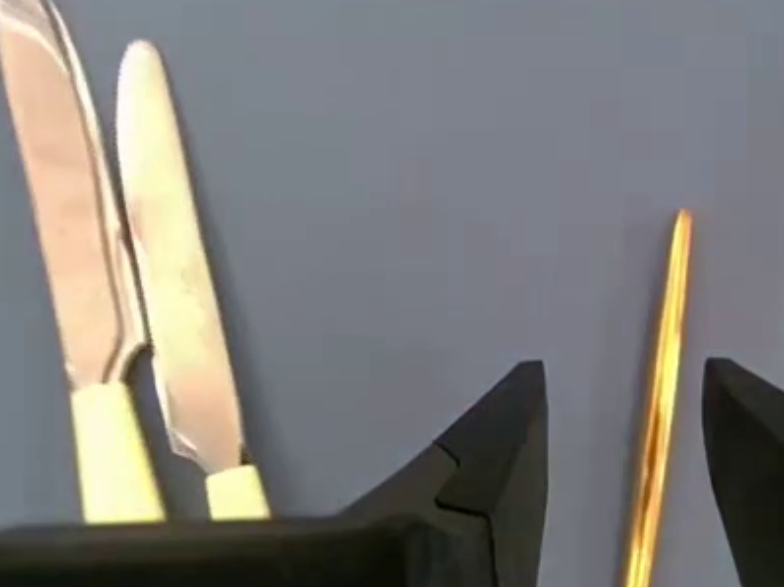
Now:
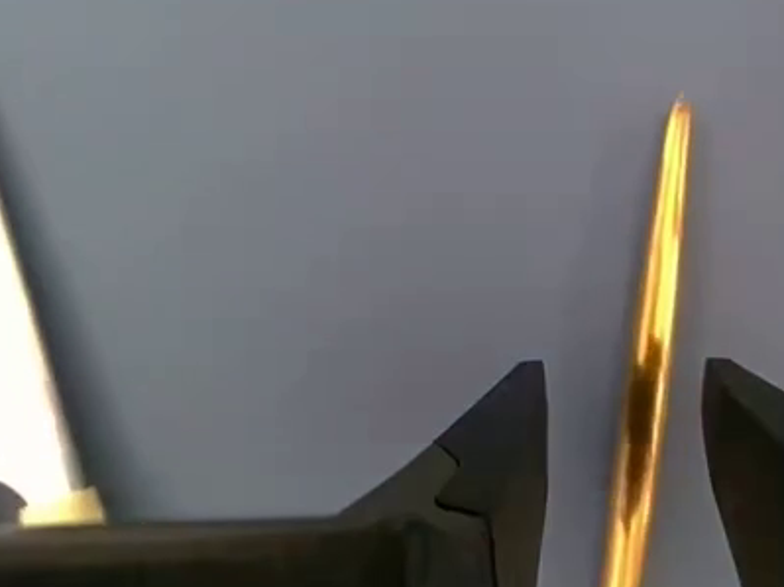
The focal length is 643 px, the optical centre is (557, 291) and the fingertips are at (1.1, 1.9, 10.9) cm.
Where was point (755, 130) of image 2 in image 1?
[733, 235]
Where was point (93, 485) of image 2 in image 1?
[254, 463]
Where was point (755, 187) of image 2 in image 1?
[733, 276]
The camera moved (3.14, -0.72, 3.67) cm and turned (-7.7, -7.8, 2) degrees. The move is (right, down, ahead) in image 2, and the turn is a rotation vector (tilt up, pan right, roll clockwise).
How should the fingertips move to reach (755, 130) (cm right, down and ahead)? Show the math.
Match in image 1: (733, 235)
Lens distortion: small
Without the rotation = (733, 235) rotated by (7.7, 7.8, -2) degrees = (833, 133)
Shift in x = 833 − 755 = 78 px
Pixels from centre = 833 − 557 = 276 px
Depth = (focal length × move right − pixels from centre × move ahead) ÷ shift = (643 × 3.14 − 276 × 3.67) ÷ 78 = (2019.02 − 1012.92) ÷ 78 = 1006.1 ÷ 78 = 12.9 cm
Right of the camera = (x − centre x) × depth ÷ focal length = (755 − 557) × 12.9 ÷ 643 = 4.0 cm
Down from the camera = (y − centre y) × depth ÷ focal length = (130 − 291) × 12.9 ÷ 643 = -3.2 cm
From the fingertips = (right, down, depth) − fingertips = (4.0, -3.2, 12.9) − (1.1, 1.9, 10.9) = (2.9, -5.1, 2.0) cm
Would closing now pinch that exact spot? no
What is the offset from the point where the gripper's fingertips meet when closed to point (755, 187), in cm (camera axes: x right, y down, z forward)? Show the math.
Match in image 1: (733, 276)
Lens distortion: small
Without the rotation = (733, 276) rotated by (7.7, 7.8, -2) degrees = (832, 178)
Shift in x = 832 − 755 = 77 px
Pixels from centre = 832 − 557 = 275 px
Depth = (focal length × move right − pixels from centre × move ahead) ÷ shift = (643 × 3.14 − 275 × 3.67) ÷ 77 = (2019.02 − 1009.25) ÷ 77 = 1009.77 ÷ 77 = 13.1 cm
Right of the camera = (x − centre x) × depth ÷ focal length = (755 − 557) × 13.1 ÷ 643 = 4.0 cm
Down from the camera = (y − centre y) × depth ÷ focal length = (187 − 291) × 13.1 ÷ 643 = -2.1 cm
From the fingertips = (right, down, depth) − fingertips = (4.0, -2.1, 13.1) − (1.1, 1.9, 10.9) = (2.9, -4.0, 2.2) cm
Would closing now pinch that exact spot? no
